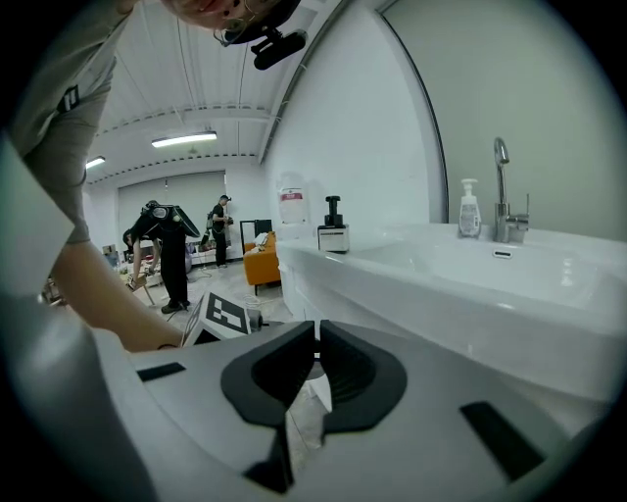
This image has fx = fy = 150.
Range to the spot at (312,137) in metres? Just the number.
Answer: 1.13
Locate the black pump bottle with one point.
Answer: (333,230)
